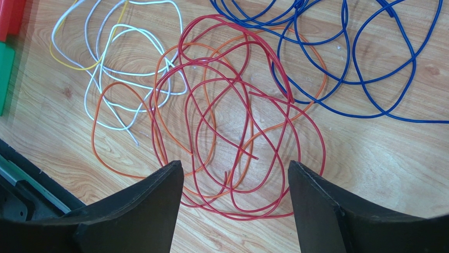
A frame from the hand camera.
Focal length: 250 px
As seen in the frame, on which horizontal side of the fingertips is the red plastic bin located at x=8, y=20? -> left
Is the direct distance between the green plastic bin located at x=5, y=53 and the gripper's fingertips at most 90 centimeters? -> yes
